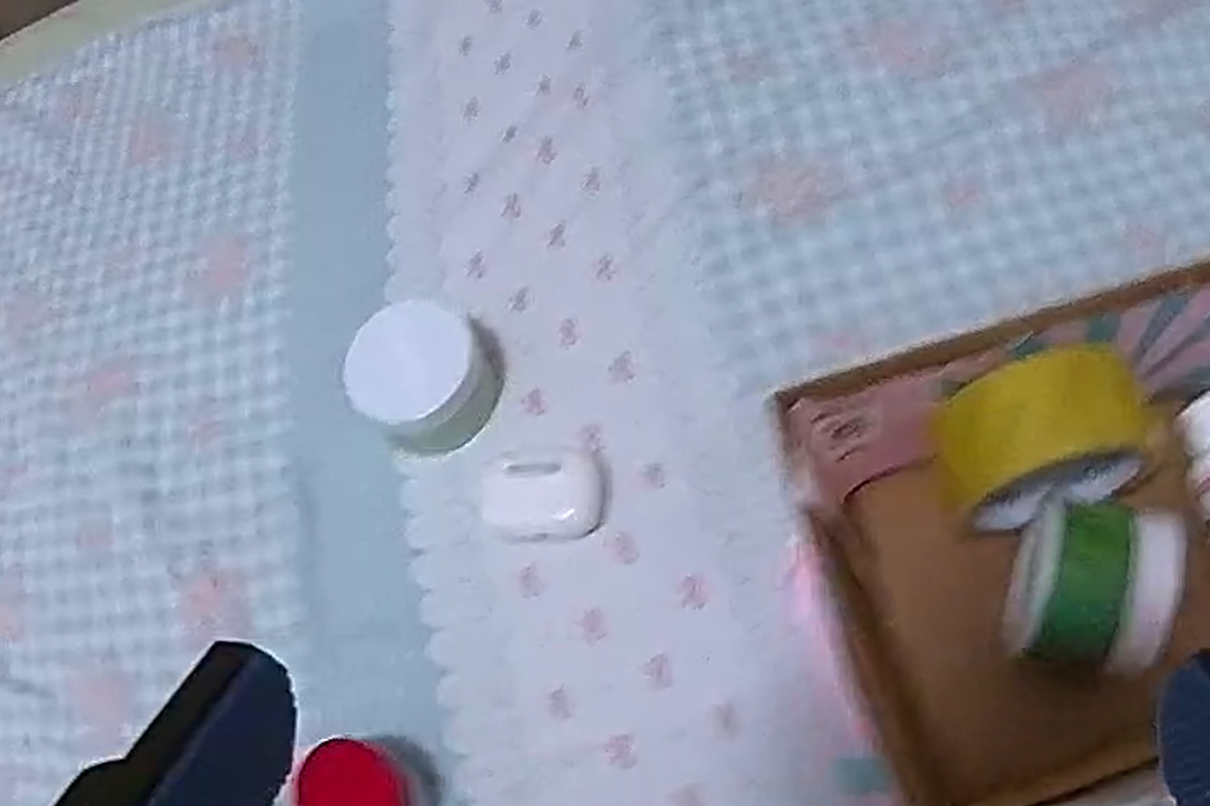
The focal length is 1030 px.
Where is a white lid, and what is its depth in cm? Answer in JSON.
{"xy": [408, 366], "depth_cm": 47.5}
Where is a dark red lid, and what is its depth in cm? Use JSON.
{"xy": [352, 796], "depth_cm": 38.2}
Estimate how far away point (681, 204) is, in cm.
53.9
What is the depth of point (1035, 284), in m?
0.489
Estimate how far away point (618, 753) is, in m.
0.414
